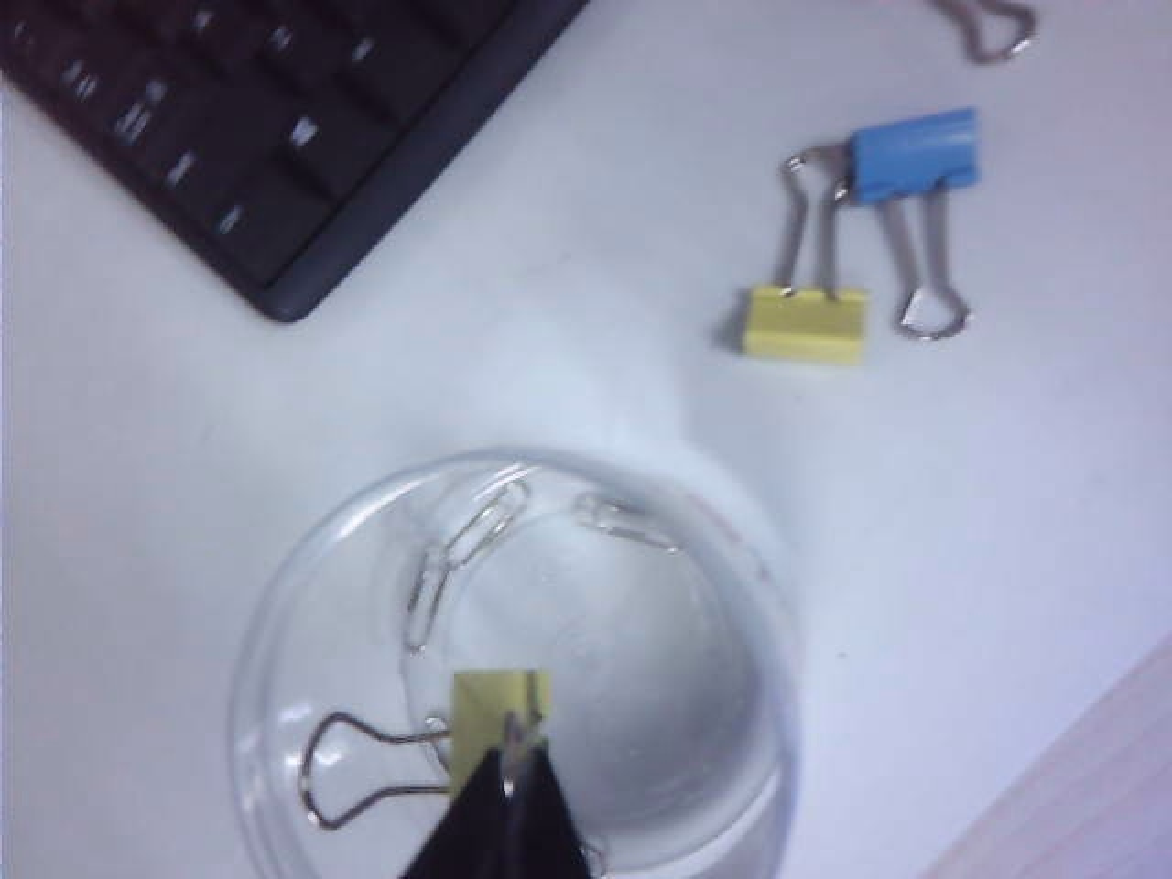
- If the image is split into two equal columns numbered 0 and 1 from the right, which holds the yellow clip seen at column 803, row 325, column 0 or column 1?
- Column 0.
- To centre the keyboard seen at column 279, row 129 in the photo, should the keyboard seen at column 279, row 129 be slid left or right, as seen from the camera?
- Right.
